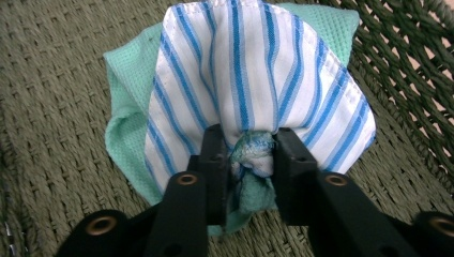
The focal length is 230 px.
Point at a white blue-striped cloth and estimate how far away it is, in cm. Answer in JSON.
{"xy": [251, 76], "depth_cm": 9.0}
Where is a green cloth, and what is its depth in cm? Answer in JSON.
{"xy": [131, 60], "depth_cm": 12.6}
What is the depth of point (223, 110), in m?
0.09
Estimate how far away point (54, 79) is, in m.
0.17
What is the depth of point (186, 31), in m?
0.11
